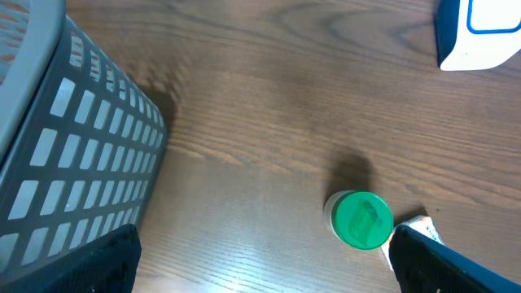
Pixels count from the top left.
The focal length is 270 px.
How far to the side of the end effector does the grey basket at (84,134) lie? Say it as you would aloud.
Fourteen centimetres left
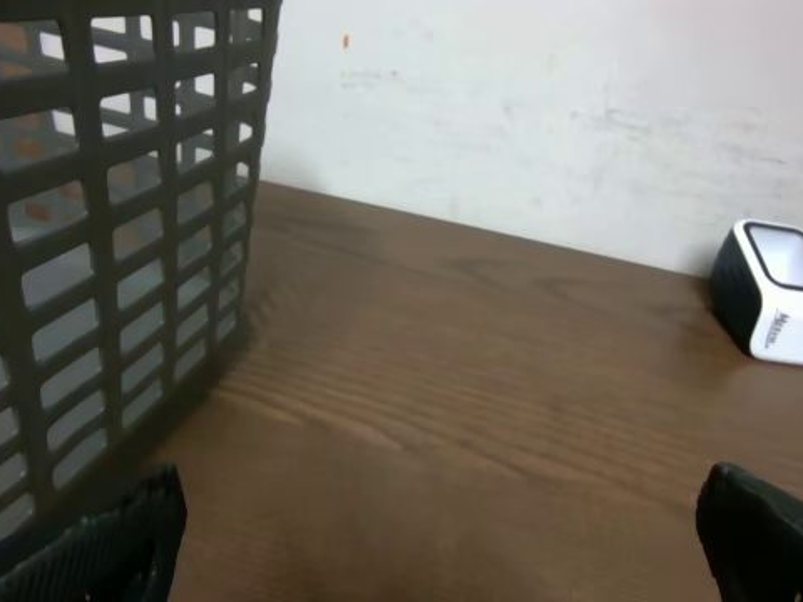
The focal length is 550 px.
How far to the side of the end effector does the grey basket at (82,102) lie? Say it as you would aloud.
Ten centimetres left
